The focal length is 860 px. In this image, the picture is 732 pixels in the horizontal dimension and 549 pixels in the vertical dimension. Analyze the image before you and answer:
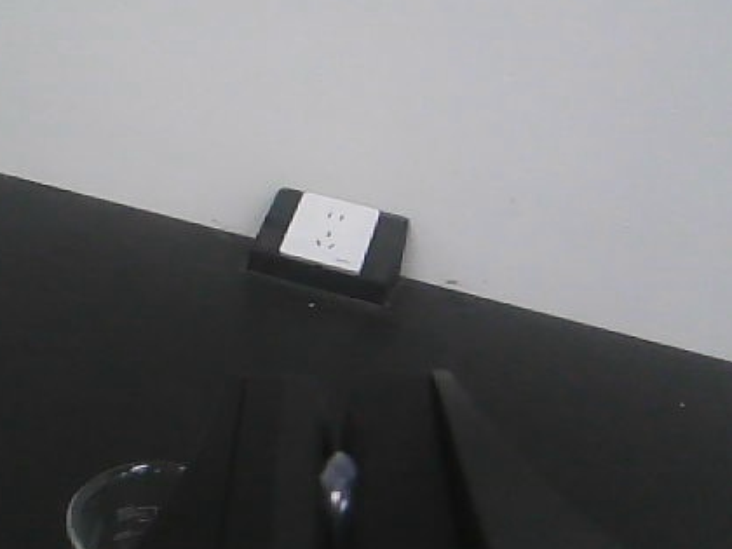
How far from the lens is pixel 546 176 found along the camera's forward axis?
84.9cm

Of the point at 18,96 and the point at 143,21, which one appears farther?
the point at 18,96

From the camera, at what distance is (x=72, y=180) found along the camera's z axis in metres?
0.963

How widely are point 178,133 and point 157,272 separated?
0.183 metres

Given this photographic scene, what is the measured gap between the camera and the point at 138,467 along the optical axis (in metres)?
0.400

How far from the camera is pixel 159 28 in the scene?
2.881 ft

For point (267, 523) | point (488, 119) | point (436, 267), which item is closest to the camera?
point (267, 523)

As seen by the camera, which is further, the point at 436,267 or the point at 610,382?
the point at 436,267

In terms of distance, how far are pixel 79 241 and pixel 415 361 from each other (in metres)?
0.356

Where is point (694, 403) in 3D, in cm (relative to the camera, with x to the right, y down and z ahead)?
(28.4, 11.0, 77.1)

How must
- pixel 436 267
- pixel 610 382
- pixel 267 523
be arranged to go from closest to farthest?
pixel 267 523, pixel 610 382, pixel 436 267

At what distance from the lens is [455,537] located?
0.085m

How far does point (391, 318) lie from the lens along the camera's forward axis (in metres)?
0.819

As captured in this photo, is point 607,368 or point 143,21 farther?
point 143,21

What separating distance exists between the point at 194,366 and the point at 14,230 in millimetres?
296

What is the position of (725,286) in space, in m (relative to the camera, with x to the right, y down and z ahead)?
(0.346, 0.010, 0.849)

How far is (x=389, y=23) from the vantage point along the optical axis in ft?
2.716

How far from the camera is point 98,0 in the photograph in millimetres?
881

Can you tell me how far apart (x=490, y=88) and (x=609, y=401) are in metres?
0.311

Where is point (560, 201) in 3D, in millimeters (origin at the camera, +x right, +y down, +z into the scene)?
(192, -73, 854)

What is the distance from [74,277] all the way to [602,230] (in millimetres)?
505

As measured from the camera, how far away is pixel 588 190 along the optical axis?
845 mm

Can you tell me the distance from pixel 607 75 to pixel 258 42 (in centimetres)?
34.4
